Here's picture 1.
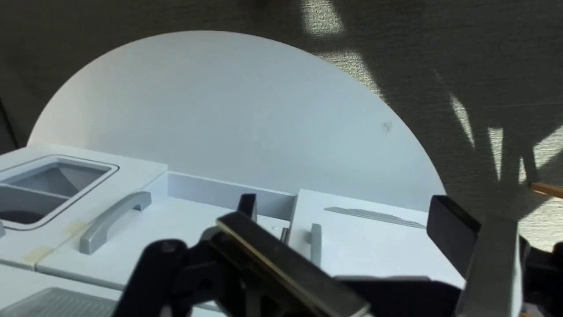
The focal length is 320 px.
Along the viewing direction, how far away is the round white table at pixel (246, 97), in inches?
Roughly 23.7 inches

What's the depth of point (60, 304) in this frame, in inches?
Roughly 11.2 inches

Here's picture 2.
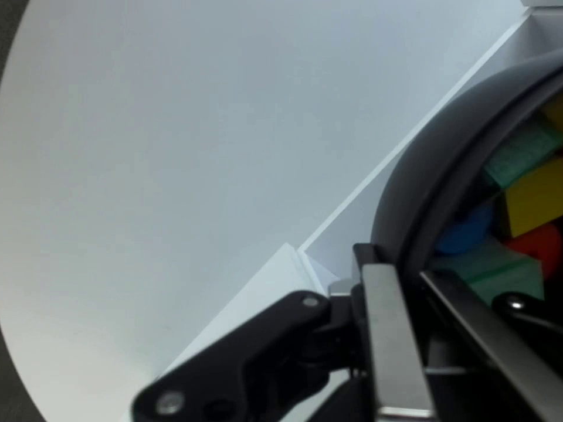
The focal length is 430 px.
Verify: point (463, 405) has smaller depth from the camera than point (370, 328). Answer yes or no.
Yes

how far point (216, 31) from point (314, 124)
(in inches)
Roughly 4.2 inches

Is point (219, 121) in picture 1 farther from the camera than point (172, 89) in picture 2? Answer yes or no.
Yes

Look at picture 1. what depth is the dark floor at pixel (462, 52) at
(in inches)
Roughly 46.4 inches

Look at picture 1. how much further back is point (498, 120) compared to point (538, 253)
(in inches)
Roughly 44.0 inches

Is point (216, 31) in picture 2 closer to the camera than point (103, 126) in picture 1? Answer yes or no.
Yes

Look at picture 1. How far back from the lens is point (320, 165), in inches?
Roughly 24.4 inches

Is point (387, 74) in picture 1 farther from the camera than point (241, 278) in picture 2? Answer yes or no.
Yes

